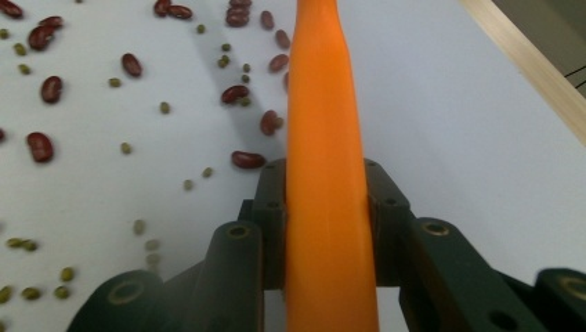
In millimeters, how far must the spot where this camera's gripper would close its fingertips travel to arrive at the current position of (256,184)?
43

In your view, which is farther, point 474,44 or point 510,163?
point 474,44

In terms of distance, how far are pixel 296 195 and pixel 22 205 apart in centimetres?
11.4

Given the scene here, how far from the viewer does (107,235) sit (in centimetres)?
12.0

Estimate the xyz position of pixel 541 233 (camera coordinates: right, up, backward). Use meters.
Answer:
(0.146, -0.040, -0.175)

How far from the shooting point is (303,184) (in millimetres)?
80

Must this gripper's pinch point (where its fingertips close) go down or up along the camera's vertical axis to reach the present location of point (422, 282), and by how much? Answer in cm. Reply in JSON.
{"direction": "down", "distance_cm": 1.8}

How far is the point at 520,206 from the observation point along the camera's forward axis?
18.1 centimetres

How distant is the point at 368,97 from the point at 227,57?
9.1 centimetres

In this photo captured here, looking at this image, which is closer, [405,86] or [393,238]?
[393,238]

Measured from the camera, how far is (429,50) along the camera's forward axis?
0.234 metres

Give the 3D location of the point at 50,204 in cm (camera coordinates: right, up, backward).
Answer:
(-9.8, -1.6, -12.1)

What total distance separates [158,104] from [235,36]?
2.77 inches

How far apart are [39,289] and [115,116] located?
7.8cm

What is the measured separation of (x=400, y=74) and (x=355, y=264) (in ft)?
0.583

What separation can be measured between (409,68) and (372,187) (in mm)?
166

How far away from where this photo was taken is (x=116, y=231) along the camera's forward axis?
0.122 m

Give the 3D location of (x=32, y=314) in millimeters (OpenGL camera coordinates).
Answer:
(-90, -52, -103)

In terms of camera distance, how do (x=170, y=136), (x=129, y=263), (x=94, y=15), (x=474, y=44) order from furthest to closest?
(x=474, y=44) → (x=94, y=15) → (x=170, y=136) → (x=129, y=263)

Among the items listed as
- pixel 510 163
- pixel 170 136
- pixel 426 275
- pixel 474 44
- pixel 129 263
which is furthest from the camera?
pixel 474 44

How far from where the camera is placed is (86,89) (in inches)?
5.85

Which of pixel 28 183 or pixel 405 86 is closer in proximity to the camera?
pixel 28 183

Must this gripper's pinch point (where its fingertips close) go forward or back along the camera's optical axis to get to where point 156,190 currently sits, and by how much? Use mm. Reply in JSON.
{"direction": "forward", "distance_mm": 21}

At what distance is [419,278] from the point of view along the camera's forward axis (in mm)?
64

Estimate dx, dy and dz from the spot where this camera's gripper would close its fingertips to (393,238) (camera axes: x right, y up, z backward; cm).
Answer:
(1.7, -1.2, 3.6)

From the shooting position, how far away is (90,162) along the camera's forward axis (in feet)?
0.434

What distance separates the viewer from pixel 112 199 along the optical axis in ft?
0.417
